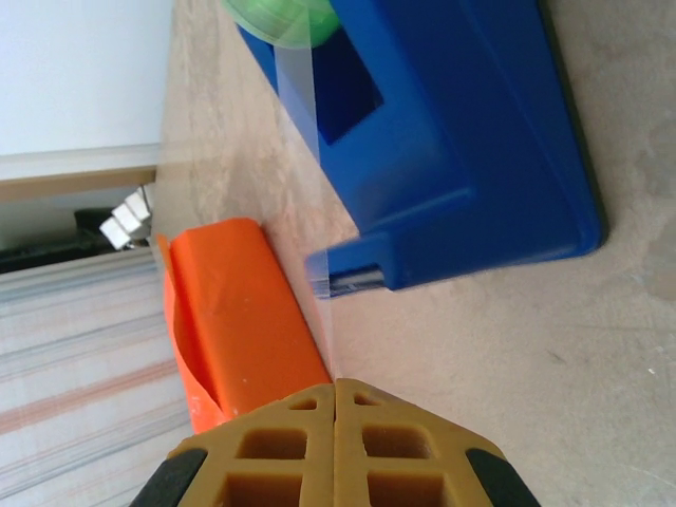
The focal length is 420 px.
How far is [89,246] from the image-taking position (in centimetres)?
350.5

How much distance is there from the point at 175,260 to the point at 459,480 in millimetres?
264

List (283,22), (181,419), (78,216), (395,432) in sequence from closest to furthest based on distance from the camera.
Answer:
(395,432), (283,22), (181,419), (78,216)

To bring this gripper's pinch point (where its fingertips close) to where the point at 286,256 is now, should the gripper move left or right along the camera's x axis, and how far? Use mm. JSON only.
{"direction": "left", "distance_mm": 36}

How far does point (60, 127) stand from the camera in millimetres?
574

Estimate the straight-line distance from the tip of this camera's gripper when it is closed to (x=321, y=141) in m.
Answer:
0.07

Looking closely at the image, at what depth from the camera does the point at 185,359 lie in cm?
25.4

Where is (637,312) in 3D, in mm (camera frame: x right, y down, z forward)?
(81, 16, 111)

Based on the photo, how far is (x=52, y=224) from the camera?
10.514 ft

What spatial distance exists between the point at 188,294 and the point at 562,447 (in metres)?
0.22

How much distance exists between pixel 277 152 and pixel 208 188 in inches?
7.10

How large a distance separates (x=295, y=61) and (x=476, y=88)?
49mm

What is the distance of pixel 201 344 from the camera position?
0.857ft

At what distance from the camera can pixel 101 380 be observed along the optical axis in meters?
0.81

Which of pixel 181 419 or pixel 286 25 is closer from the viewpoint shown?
pixel 286 25

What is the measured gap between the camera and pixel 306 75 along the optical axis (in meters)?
0.11

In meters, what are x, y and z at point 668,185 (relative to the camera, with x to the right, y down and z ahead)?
(0.080, -0.016, 0.099)

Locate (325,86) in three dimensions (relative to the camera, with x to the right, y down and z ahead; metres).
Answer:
(-0.003, -0.047, 0.118)

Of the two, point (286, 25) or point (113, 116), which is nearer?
point (286, 25)

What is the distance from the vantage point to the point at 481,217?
9.4cm

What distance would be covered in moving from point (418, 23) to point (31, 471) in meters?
0.94

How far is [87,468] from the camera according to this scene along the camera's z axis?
2.479ft

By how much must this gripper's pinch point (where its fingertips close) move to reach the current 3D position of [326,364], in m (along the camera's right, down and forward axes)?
(-0.006, 0.043, 0.187)

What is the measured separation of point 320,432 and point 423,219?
1.86 inches

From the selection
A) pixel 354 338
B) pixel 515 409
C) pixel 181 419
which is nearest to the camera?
pixel 515 409

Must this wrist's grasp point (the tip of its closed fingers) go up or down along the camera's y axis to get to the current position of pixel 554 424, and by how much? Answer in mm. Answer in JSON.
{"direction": "down", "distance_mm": 25}

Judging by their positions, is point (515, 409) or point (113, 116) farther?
point (113, 116)
